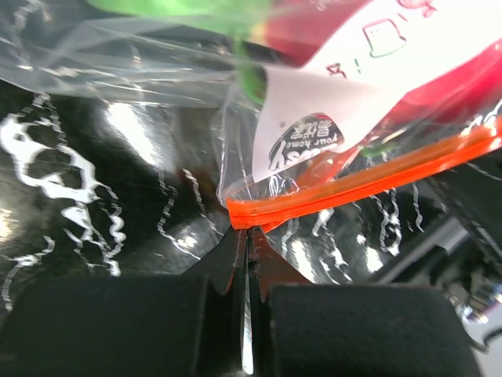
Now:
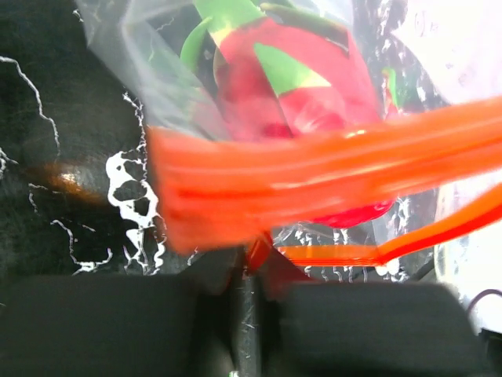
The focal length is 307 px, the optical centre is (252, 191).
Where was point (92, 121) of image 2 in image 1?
out of view
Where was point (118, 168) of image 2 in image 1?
[19, 138]
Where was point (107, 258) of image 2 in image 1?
[47, 246]
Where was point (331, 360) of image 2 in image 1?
on the gripper
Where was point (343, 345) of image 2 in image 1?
on the gripper
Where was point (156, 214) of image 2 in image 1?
[96, 182]
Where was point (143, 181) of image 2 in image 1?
[62, 146]
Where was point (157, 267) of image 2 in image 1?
[119, 242]
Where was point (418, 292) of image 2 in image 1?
on the gripper
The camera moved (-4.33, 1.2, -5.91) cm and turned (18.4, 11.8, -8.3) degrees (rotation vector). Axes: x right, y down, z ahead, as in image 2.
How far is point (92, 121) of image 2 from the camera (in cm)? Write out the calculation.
In image 1: out of view, so can't triangulate
Estimated depth: about 15.2 cm
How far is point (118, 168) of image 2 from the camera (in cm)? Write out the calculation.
In image 1: (19, 138)
Lens distortion: small
Corrected for the turn = (19, 138) rotated by (-18.4, -11.8, 8.3) degrees = (-87, 192)
Parallax in x = -87 - 118 = -205 px
Pixels from centre = -87 - 252 = -339 px
Depth = (focal length * move right - pixels from centre * move ahead) / parallax = (307 * (-4.33) - (-339) * (-5.91)) / (-205) = (-1329.31 - 2003.49) / (-205) = -3332.8 / (-205) = 16.3 cm
